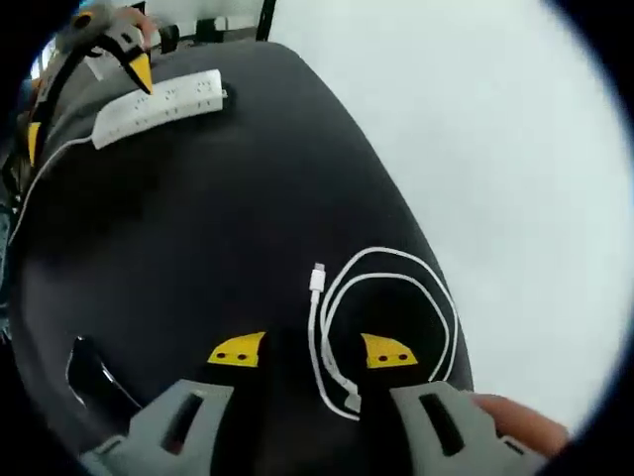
Which is the far one, the spot at column 399, row 289 or the spot at column 334, row 324?
=> the spot at column 399, row 289
Compute the depth of the spot at column 321, row 191 in camera coordinates.
=> 0.200 m
Tell me how far into the scene the spot at column 250, row 319 sits, measured from the camera.
=> 0.137 m
distance from camera to the spot at column 382, row 367?
=> 0.071 m
Tell me the distance from the viewpoint to the spot at column 279, row 212.
=> 0.179 m
